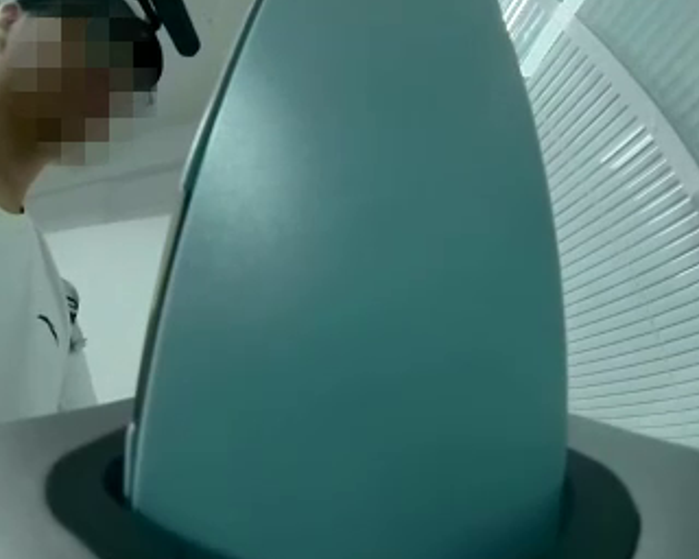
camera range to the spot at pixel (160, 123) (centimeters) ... 225.9
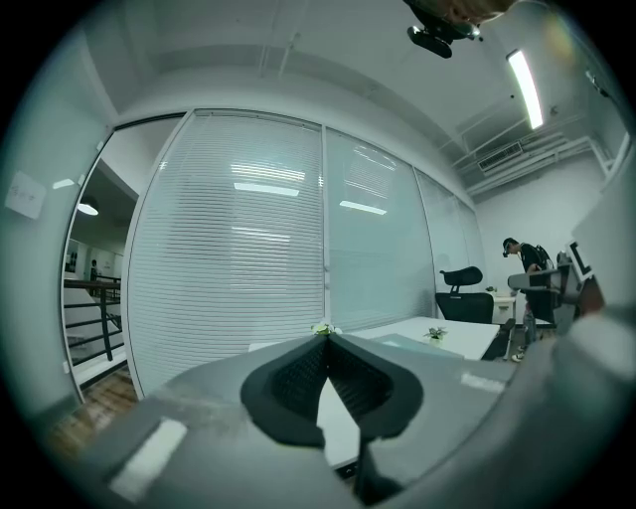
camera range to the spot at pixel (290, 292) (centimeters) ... 74.4
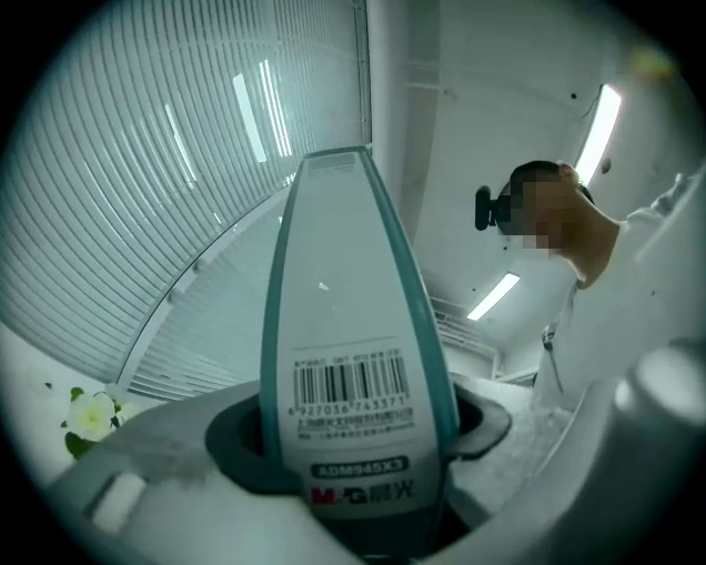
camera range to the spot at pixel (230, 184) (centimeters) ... 35.7
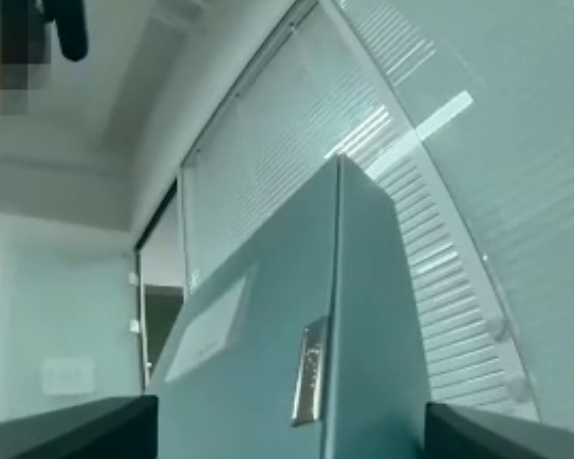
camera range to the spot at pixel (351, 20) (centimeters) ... 83.1
